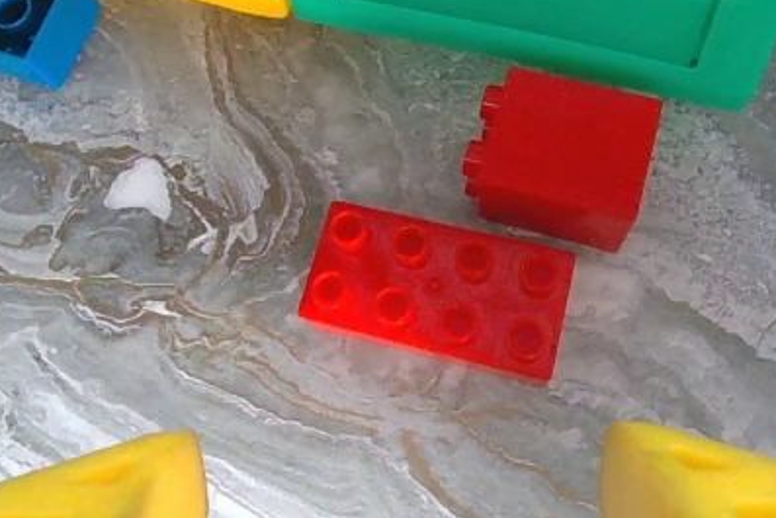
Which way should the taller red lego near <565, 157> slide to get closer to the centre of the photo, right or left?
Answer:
Left.
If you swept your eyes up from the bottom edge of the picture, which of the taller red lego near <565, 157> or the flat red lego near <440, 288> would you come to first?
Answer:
The flat red lego.
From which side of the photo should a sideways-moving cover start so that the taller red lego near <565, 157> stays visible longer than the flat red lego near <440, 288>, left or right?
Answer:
Left.
